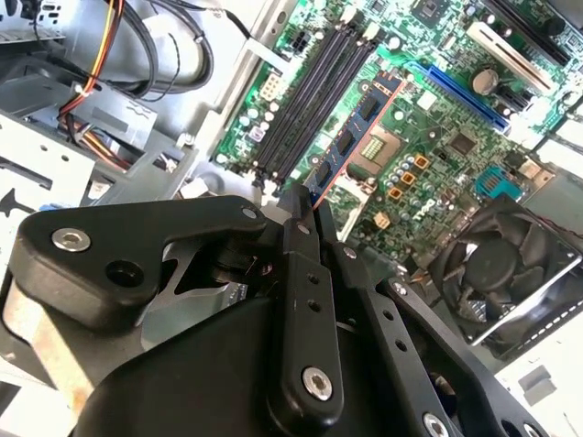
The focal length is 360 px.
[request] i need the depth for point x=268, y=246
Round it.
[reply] approximately 11 centimetres
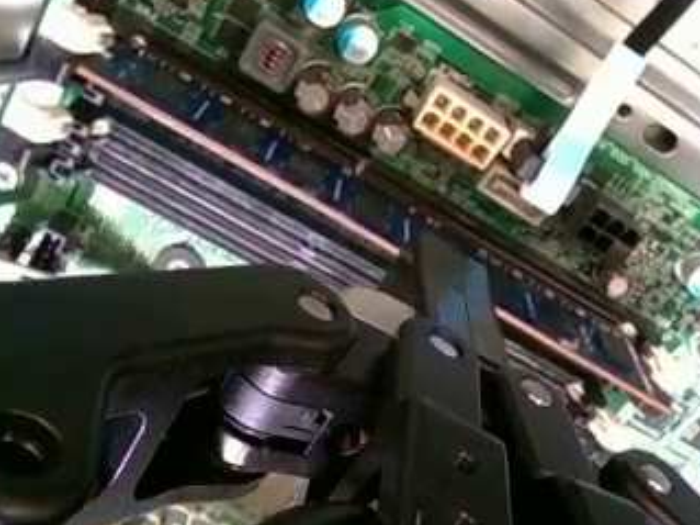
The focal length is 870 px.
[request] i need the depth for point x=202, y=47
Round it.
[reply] approximately 19 centimetres
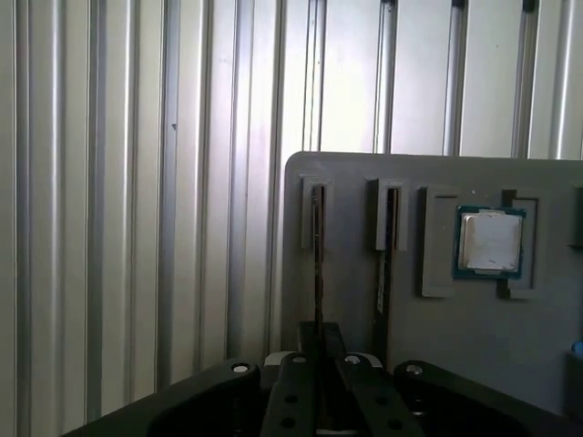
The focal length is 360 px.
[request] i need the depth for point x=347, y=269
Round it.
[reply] approximately 20 centimetres
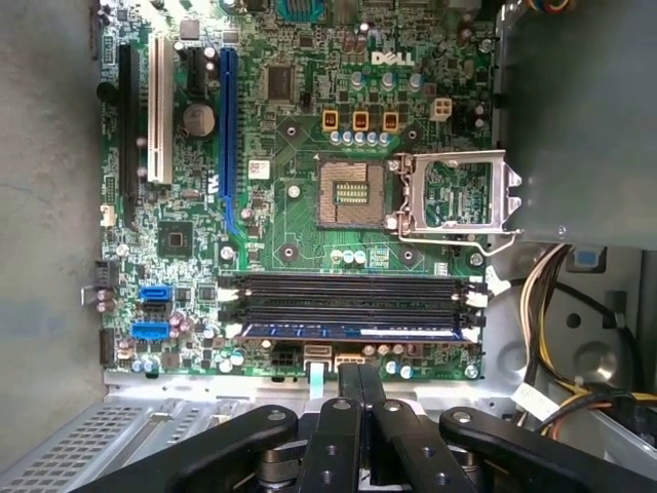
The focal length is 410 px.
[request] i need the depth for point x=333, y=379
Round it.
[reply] approximately 25 centimetres
